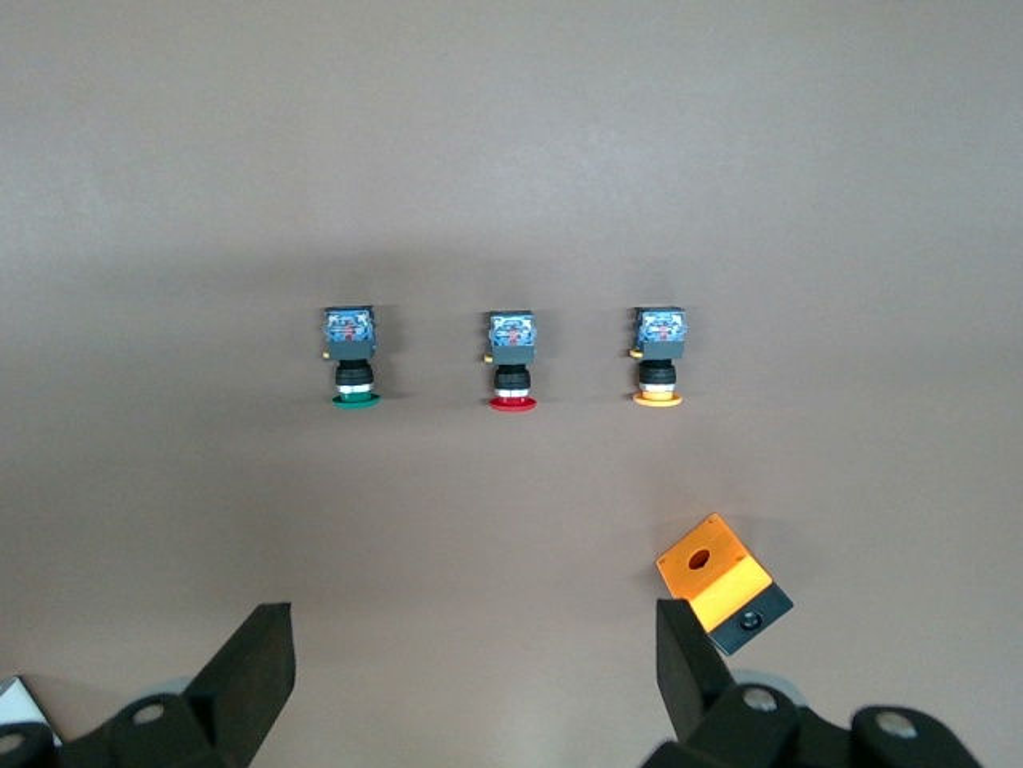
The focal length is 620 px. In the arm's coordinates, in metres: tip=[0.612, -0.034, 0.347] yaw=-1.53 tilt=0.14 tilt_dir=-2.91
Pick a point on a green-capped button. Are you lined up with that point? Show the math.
Green-capped button: pixel (350, 360)
Going straight down, the gripper lands at: (485, 357)
Error right in the picture ≈ -0.104 m
Error up in the picture ≈ 0.000 m
Picture right, in the arm's axes = (cos(yaw), sin(yaw)) = (cos(-1.53), sin(-1.53)) = (0.041, -0.999)
Picture up, in the arm's axes = (-sin(yaw), cos(yaw)) = (0.999, 0.041)
Move = error right × picture right + error up × picture up = -0.104 × (0.041, -0.999) + 0.000 × (0.999, 0.041) = (-0.004, 0.104) m
Target = tip + move = (0.612, -0.034) + (-0.004, 0.104) = (0.608, 0.070) m
Distance to move = √((-0.004)² + 0.104²) = 0.104 m
Lined up (within 0.02 m)? 0.104 ≥ 0.02, so no
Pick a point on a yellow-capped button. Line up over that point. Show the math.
Yellow-capped button: pixel (657, 360)
Going straight down, the gripper lands at: (485, 357)
Error right in the picture ≈ 0.137 m
Error up in the picture ≈ -0.006 m
Picture right, in the arm's axes = (cos(yaw), sin(yaw)) = (cos(-1.53), sin(-1.53)) = (0.041, -0.999)
Picture up, in the arm's axes = (-sin(yaw), cos(yaw)) = (0.999, 0.041)
Move = error right × picture right + error up × picture up = 0.137 × (0.041, -0.999) + (-0.006) × (0.999, 0.041) = (0.000, -0.137) m
Target = tip + move = (0.612, -0.034) + (0.000, -0.137) = (0.612, -0.171) m
Distance to move = √(0.000² + (-0.137)²) = 0.137 m
Already lined up (within 0.02 m)? 0.137 ≥ 0.02, so no
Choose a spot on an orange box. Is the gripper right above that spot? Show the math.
Orange box: pixel (723, 580)
Going straight down, the gripper lands at: (485, 357)
Error right in the picture ≈ 0.183 m
Error up in the picture ≈ -0.173 m
Picture right, in the arm's axes = (cos(yaw), sin(yaw)) = (cos(-1.53), sin(-1.53)) = (0.041, -0.999)
Picture up, in the arm's axes = (-sin(yaw), cos(yaw)) = (0.999, 0.041)
Move = error right × picture right + error up × picture up = 0.183 × (0.041, -0.999) + (-0.173) × (0.999, 0.041) = (-0.165, -0.190) m
Target = tip + move = (0.612, -0.034) + (-0.165, -0.190) = (0.447, -0.224) m
Distance to move = √((-0.165)² + (-0.190)²) = 0.252 m
Lined up (within 0.02 m)? 0.252 ≥ 0.02, so no
